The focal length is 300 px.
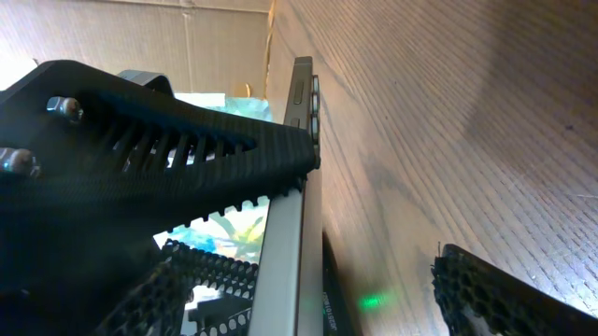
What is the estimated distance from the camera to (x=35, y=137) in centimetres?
6.7

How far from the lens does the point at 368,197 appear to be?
0.979ft

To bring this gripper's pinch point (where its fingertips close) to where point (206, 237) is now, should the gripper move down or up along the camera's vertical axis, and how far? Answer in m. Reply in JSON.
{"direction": "down", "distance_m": 0.250}

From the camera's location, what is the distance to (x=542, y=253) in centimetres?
14.1

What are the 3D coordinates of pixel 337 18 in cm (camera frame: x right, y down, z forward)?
(4.7, -16.7, 34.1)

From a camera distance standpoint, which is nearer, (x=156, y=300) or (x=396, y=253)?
(x=156, y=300)

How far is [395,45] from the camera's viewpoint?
240 millimetres

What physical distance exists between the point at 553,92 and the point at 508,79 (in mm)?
23

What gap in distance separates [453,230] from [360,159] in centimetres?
13.2

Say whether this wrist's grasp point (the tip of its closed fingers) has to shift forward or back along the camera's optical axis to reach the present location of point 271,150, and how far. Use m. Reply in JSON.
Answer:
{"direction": "back", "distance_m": 0.022}

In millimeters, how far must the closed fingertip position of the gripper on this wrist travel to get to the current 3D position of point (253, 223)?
1163

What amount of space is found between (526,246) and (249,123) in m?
0.152

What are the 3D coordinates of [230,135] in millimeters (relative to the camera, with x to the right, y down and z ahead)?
(-17, -8, 76)

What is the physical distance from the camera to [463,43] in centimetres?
17.7

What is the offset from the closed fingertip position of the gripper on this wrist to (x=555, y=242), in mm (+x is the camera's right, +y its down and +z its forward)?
(117, -1, 40)

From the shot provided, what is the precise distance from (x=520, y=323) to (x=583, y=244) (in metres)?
0.097

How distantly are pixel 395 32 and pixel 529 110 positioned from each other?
12.9 centimetres

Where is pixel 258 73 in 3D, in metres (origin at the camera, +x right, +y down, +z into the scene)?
(-0.093, -0.230, 0.747)

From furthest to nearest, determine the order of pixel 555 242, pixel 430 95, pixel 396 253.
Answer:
pixel 396 253 > pixel 430 95 > pixel 555 242

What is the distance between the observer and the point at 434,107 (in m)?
0.204

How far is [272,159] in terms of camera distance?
70 mm

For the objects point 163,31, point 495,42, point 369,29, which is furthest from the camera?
point 163,31

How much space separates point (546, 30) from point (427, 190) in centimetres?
11.4

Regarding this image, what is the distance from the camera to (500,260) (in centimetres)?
16.2

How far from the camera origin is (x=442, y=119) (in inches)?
7.75

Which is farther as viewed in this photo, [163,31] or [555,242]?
[163,31]

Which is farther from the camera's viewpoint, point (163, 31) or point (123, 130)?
point (163, 31)
